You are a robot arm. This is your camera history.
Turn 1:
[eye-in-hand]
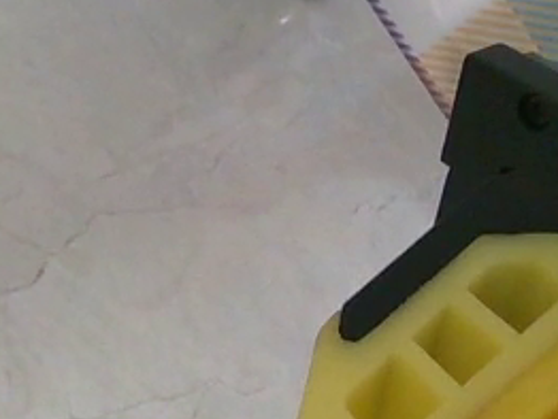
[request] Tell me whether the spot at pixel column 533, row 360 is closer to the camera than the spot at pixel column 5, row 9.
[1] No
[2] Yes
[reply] [2] Yes
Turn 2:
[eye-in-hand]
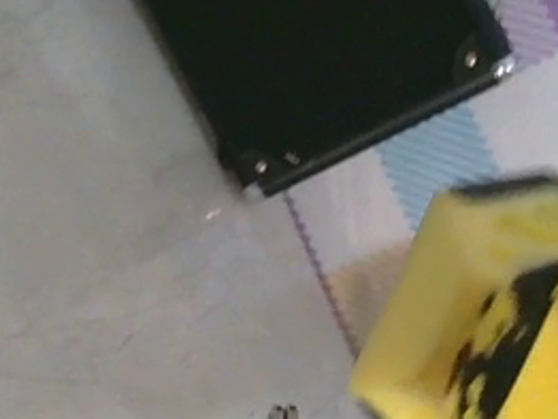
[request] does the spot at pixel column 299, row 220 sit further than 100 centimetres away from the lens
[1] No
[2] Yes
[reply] [1] No
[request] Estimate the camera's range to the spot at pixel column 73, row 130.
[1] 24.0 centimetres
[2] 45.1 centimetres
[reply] [2] 45.1 centimetres
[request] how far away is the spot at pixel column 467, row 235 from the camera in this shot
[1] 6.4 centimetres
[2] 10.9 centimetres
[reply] [2] 10.9 centimetres
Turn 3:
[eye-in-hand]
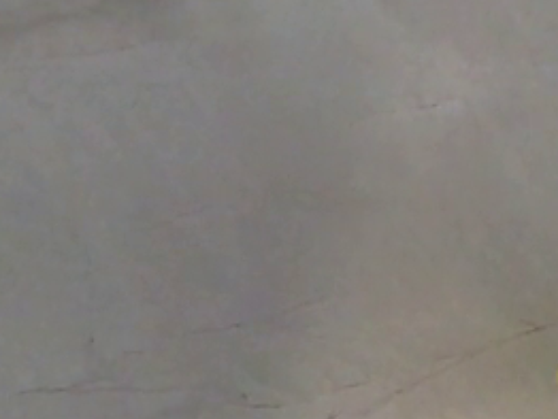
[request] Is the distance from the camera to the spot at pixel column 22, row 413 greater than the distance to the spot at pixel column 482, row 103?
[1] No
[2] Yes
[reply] [1] No
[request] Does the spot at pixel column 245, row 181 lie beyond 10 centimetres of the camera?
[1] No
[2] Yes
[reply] [2] Yes
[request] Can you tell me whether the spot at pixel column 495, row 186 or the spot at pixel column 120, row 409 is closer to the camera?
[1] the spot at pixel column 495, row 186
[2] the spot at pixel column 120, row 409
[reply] [2] the spot at pixel column 120, row 409
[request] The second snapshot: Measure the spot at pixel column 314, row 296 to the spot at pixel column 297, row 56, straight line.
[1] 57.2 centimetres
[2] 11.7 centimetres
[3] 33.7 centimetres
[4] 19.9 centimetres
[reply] [4] 19.9 centimetres
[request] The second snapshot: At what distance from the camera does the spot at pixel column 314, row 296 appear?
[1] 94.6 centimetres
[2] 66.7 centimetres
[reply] [2] 66.7 centimetres
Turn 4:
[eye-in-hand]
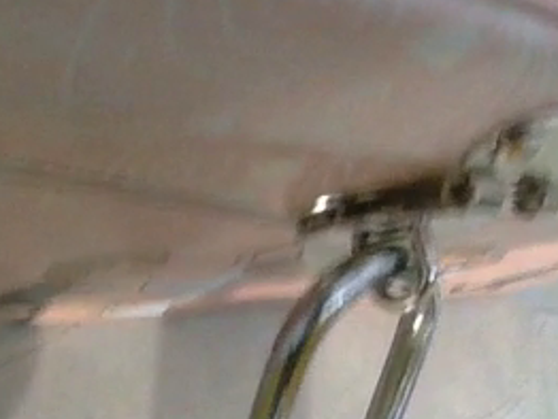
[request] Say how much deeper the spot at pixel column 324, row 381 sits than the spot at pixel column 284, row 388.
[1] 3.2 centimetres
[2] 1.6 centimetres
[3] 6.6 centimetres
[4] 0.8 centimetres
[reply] [3] 6.6 centimetres
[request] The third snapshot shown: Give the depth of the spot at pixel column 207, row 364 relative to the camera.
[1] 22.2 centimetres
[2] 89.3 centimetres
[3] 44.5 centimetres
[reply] [1] 22.2 centimetres
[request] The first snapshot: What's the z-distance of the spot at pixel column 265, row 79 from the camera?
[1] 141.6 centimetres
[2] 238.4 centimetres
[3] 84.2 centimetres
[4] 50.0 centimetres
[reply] [4] 50.0 centimetres
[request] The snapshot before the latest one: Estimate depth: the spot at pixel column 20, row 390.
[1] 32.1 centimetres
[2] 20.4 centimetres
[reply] [2] 20.4 centimetres
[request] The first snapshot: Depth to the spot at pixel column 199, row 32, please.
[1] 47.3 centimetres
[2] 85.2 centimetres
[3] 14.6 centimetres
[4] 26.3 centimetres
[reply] [1] 47.3 centimetres
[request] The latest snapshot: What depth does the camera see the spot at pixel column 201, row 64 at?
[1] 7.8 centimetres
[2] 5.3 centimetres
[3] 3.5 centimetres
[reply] [2] 5.3 centimetres
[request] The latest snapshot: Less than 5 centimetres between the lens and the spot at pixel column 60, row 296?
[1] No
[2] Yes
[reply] [1] No
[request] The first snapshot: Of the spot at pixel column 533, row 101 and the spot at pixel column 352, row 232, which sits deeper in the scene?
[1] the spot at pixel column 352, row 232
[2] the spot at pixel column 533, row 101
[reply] [1] the spot at pixel column 352, row 232
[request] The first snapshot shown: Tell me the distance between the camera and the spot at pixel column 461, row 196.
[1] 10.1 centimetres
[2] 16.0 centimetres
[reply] [2] 16.0 centimetres
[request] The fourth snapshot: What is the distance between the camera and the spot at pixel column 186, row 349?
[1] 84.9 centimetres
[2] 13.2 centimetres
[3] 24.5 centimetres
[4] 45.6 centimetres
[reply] [2] 13.2 centimetres
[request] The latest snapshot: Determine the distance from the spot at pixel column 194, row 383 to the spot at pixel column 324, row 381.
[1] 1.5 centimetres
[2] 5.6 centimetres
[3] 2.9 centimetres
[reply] [3] 2.9 centimetres
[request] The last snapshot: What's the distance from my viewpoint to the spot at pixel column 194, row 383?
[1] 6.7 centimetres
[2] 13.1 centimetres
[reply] [2] 13.1 centimetres
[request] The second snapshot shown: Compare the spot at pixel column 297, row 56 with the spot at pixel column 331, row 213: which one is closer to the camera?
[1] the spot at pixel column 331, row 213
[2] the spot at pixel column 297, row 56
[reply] [2] the spot at pixel column 297, row 56
